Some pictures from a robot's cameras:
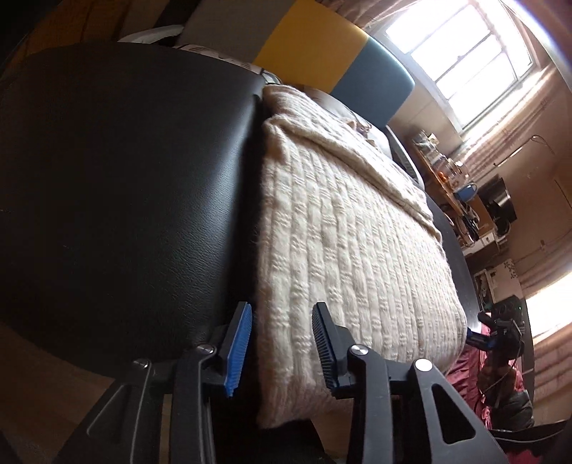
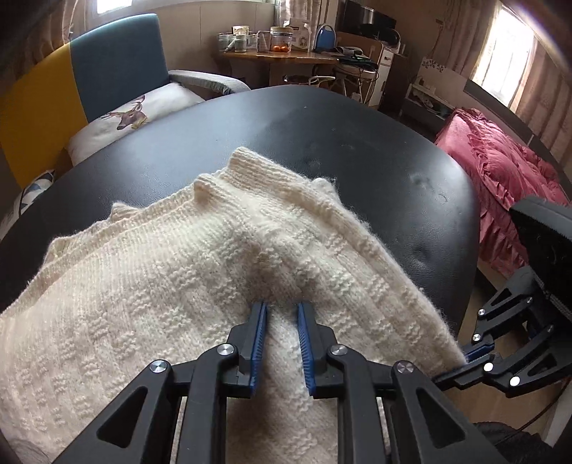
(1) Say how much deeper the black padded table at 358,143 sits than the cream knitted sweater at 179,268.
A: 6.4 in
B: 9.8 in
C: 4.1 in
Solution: A: 6.4 in
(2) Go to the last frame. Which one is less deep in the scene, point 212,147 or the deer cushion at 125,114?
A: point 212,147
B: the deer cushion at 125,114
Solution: A: point 212,147
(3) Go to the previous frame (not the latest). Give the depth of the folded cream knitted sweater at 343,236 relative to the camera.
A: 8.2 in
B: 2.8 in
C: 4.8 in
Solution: A: 8.2 in
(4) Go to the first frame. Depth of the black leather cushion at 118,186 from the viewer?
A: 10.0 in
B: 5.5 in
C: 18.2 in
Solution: B: 5.5 in
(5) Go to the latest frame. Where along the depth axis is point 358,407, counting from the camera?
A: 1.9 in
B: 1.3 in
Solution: A: 1.9 in
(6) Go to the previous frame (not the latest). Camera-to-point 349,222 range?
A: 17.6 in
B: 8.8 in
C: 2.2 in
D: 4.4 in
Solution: B: 8.8 in
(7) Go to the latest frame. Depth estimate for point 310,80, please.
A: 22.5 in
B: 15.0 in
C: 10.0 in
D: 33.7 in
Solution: D: 33.7 in
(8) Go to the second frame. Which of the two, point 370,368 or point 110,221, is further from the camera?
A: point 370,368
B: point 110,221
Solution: B: point 110,221
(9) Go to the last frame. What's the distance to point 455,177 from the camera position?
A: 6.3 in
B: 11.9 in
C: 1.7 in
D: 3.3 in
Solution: B: 11.9 in
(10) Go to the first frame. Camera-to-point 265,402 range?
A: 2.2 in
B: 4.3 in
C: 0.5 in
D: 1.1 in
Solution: B: 4.3 in
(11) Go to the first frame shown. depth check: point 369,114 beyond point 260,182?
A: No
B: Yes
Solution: B: Yes
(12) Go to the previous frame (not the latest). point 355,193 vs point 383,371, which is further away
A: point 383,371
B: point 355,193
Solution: B: point 355,193
